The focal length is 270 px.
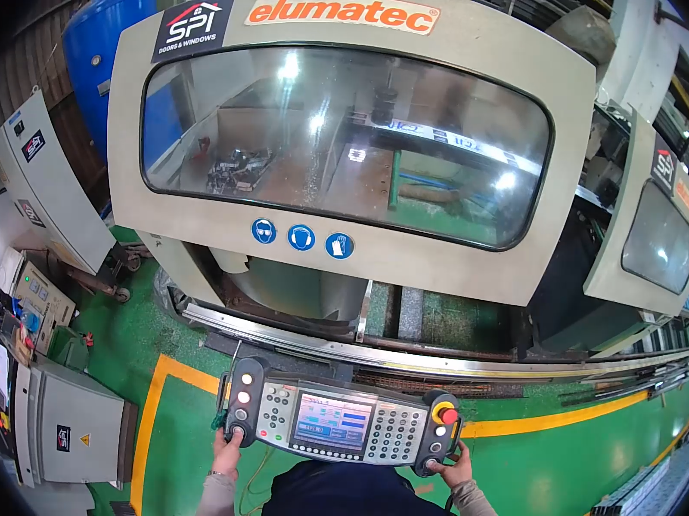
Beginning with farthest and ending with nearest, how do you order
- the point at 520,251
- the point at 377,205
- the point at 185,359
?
the point at 185,359
the point at 377,205
the point at 520,251

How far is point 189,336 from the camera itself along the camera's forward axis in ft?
5.096

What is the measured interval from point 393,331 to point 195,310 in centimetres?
113.0

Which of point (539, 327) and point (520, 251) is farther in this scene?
point (539, 327)

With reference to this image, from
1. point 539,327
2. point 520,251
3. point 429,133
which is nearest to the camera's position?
point 520,251

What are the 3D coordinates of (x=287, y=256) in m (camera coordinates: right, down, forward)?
(-0.101, -0.002, 0.459)

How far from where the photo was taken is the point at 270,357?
4.380 feet

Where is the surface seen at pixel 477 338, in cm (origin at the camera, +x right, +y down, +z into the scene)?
(89.3, 54.6, 157.2)

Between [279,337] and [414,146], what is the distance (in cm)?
92.4

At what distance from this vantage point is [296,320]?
1.044m

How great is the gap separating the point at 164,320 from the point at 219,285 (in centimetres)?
96.2

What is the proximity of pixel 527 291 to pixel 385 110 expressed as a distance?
0.601m

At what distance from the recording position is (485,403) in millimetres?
1305

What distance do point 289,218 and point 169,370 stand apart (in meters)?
1.702

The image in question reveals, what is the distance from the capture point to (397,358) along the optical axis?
1072mm

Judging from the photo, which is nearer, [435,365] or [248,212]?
[248,212]

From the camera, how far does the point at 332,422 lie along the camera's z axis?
0.518 m

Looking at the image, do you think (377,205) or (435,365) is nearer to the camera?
(377,205)

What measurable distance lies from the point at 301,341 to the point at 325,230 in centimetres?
79.8

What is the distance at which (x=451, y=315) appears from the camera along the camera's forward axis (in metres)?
1.749

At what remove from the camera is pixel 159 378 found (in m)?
1.386

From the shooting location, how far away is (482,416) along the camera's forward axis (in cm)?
128.3

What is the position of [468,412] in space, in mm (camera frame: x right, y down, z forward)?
(765, 963, 1310)
